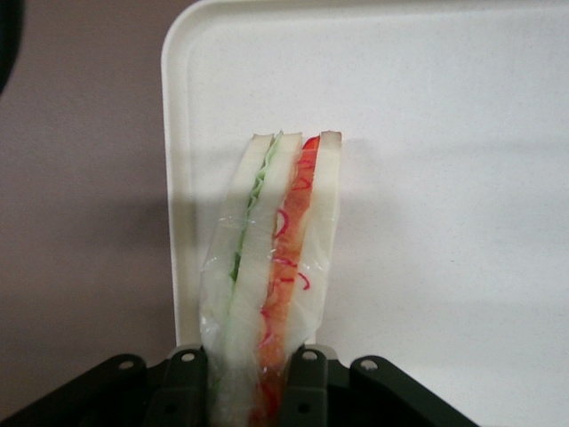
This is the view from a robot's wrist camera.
Question: To point the jaws dead-on at the sandwich at 272,267, how much should they move horizontally and vertically in the gripper frame?
Answer: Needs 0.007 m right and 0.039 m up to point at the sandwich at 272,267.

Question: Give me the range from the camera to the sandwich at 272,267.
Answer: The depth is 0.129 m.

